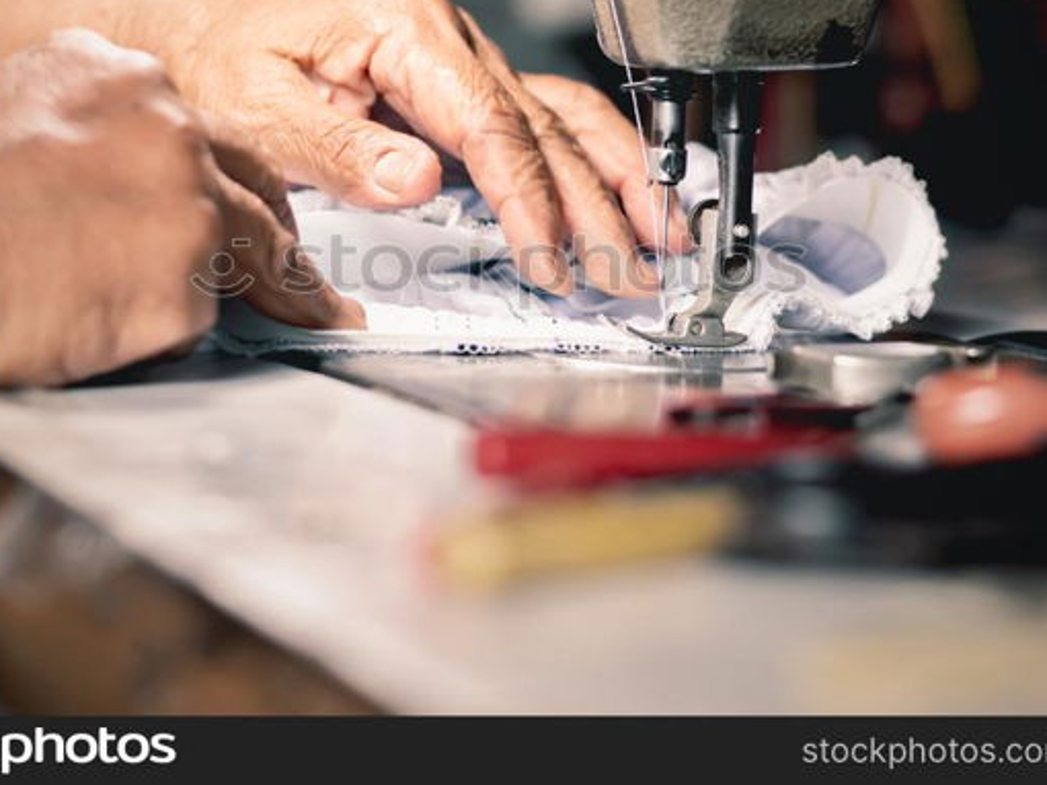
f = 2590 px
Checking: how far is the presser foot at (692, 335) from my camera right now? Measure in metres. Number only. 0.626
Work out how far the white thread at (625, 62) is from the camera's viewpoint. Measure in metres. Number only. 0.634
Checking: how far is the white fabric at (481, 301) from my camera right now? Measure in metres. Number only. 0.656
